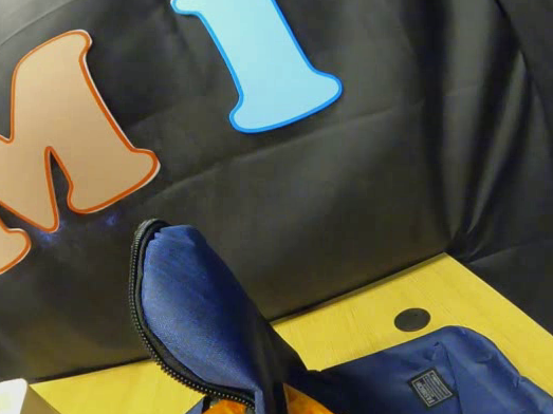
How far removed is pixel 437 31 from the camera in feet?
1.46

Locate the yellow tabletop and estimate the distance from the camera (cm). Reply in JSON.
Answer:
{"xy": [529, 357], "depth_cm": 27.2}

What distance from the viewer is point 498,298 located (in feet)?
1.33

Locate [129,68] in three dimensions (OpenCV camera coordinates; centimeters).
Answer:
(-20.5, -23.2, 41.3)

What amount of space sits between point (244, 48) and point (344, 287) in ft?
1.52

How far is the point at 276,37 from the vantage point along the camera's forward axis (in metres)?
0.44

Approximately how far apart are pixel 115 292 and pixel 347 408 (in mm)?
413

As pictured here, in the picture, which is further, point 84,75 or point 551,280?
point 551,280

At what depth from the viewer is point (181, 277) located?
0.12m

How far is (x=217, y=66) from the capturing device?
0.43 meters

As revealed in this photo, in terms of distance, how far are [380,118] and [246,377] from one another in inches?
17.92

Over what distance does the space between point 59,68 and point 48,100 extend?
0.06m

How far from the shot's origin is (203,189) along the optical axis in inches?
18.20

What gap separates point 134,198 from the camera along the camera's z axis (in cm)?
45.0

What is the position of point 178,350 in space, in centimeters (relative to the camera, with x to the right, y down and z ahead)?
(-3.6, 5.8, 10.7)

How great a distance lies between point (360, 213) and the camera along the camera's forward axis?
50.3cm

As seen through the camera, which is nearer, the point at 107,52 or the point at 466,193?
the point at 107,52

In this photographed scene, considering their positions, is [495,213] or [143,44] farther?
[495,213]
